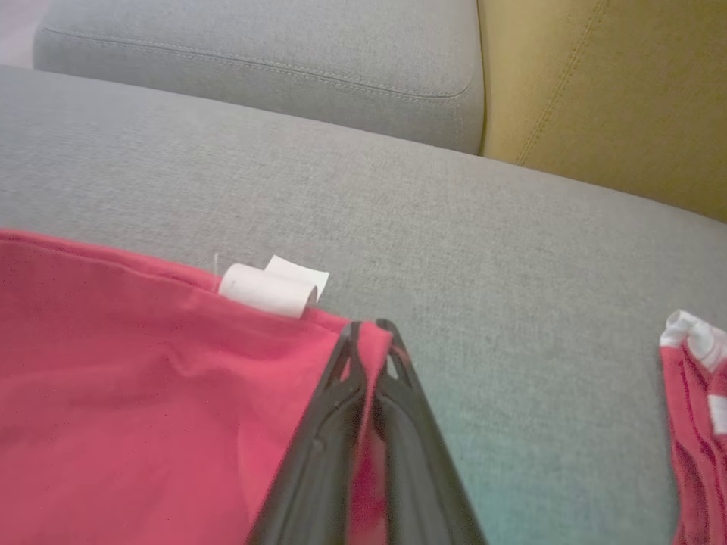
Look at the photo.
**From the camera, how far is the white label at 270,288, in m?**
Around 0.119 m

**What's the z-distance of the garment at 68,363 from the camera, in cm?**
Around 12.9 cm

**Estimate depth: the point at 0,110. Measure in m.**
Around 0.244 m

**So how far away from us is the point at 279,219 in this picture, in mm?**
Around 202 mm

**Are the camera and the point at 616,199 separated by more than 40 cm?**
No

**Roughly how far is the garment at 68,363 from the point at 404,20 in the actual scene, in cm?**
Around 51.8 cm

